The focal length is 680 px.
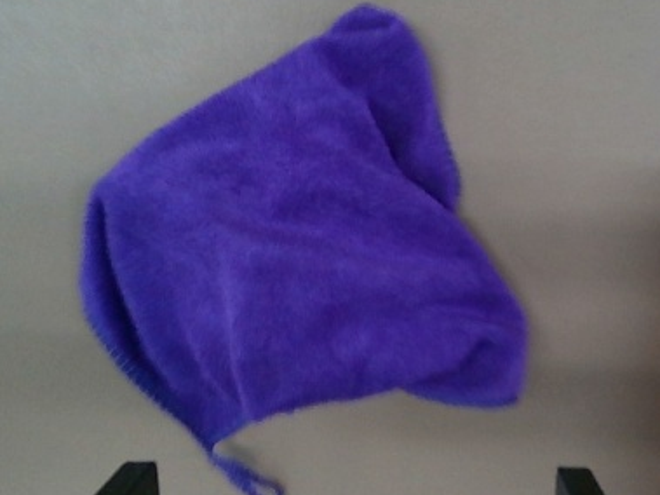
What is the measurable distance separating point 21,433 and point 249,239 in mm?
168

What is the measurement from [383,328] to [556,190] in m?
0.10

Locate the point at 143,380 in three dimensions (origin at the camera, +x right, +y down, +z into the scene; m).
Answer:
(-0.088, 0.063, 0.334)

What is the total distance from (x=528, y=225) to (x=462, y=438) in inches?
4.38

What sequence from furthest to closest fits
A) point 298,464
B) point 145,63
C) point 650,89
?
point 298,464
point 145,63
point 650,89

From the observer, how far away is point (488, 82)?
29.6cm

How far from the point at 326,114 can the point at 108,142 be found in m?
0.10

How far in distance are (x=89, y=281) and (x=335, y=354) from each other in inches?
4.79

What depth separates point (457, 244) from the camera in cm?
29.9

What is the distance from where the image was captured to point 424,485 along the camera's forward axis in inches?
13.36

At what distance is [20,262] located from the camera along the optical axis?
0.34 metres

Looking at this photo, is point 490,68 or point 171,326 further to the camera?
point 171,326

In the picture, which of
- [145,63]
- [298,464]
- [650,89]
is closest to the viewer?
[650,89]

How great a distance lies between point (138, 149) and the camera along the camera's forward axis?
31.0 cm

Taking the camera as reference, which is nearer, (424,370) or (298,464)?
(424,370)

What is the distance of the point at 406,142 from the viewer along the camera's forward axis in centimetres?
30.0

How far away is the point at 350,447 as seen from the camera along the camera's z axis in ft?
1.12

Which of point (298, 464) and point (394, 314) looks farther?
point (298, 464)

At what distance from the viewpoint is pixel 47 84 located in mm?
320

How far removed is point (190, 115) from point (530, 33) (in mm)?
155

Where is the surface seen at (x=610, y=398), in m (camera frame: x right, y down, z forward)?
(0.137, 0.074, 0.318)

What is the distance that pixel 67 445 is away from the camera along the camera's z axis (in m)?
0.36

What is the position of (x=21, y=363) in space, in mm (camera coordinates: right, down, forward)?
(-150, 57, 351)
